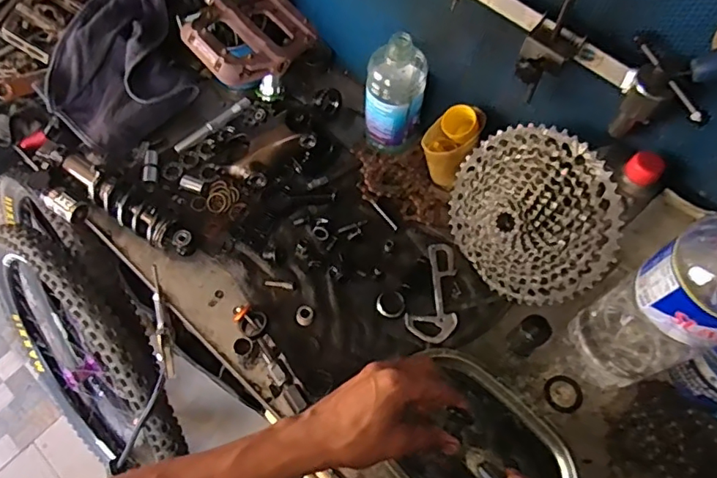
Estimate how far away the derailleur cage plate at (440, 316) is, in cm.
64.4
